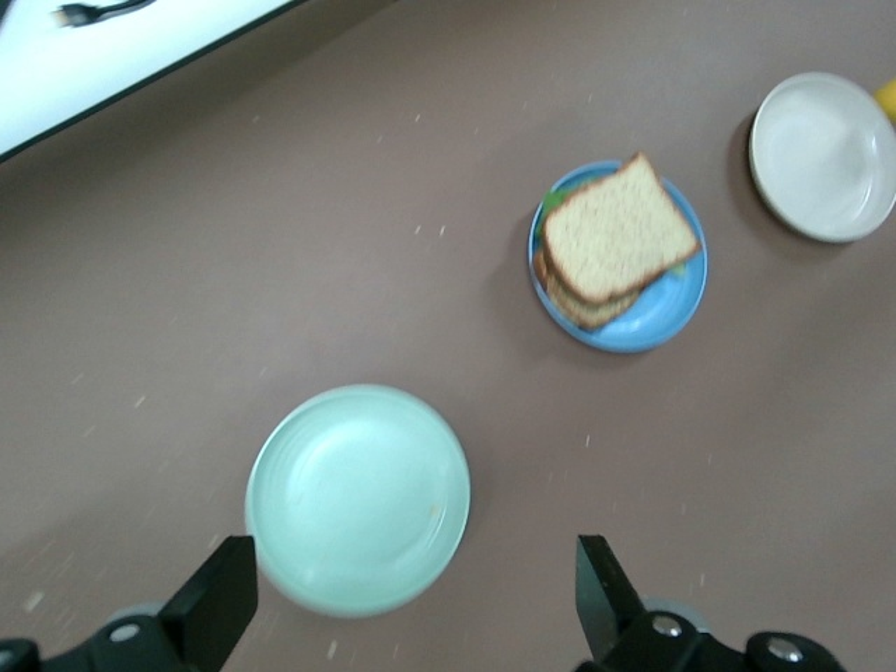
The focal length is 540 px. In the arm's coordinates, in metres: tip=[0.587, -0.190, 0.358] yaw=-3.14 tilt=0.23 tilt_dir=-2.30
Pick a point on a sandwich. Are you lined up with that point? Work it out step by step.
Sandwich: pixel (616, 241)
Spot straight below the gripper: (384, 439)
Gap right in the image ~ 0.225 m
Gap up in the image ~ 0.188 m
Image right, in the arm's axes = (cos(yaw), sin(yaw)) = (cos(-3.14), sin(-3.14)) = (-1.000, -0.002)
Image up, in the arm's axes = (-sin(yaw), cos(yaw)) = (0.002, -1.000)
Move = gap right * image right + gap up * image up = 0.225 * (-1.000, -0.002) + 0.188 * (0.002, -1.000) = (-0.225, -0.188) m
New position = tip + move = (0.587, -0.190) + (-0.225, -0.188) = (0.362, -0.378) m
Distance to move = sqrt((-0.225)**2 + (-0.188)**2) = 0.293 m
Lined up (within 0.02 m)? 0.293 >= 0.02, so no
